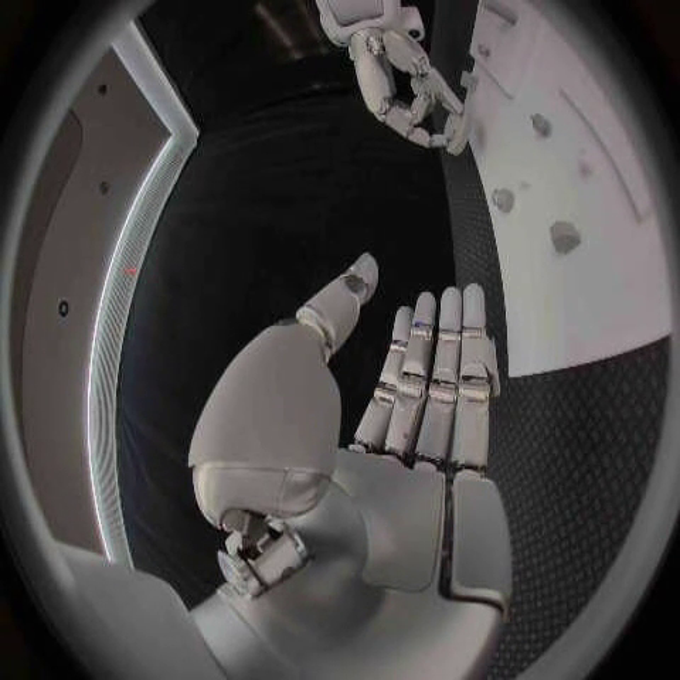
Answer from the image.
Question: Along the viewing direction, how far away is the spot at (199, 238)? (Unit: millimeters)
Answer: 811 millimeters

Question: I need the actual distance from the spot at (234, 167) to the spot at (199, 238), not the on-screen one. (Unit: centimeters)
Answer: 43.7 centimeters

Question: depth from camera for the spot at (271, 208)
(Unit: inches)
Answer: 30.1 inches

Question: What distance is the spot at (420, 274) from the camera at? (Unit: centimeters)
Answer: 58.0 centimeters

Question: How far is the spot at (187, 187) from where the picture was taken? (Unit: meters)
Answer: 0.964 meters

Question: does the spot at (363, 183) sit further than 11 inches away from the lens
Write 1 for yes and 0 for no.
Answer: 1

